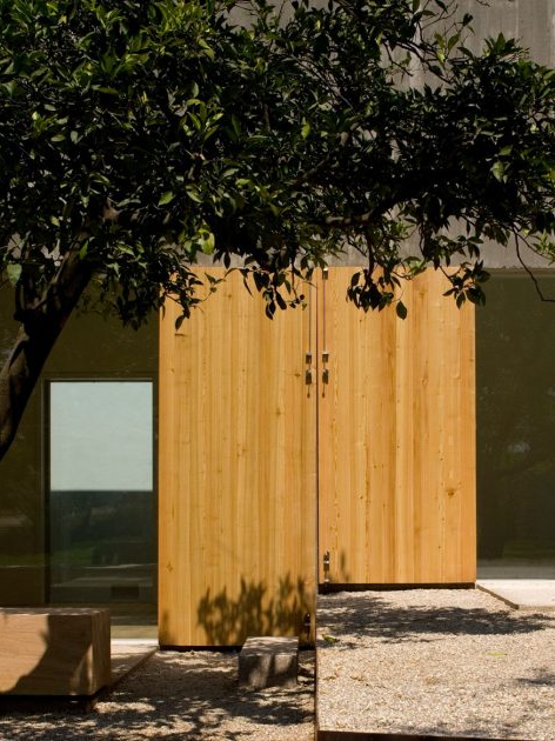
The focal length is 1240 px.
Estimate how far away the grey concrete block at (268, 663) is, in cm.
707.4
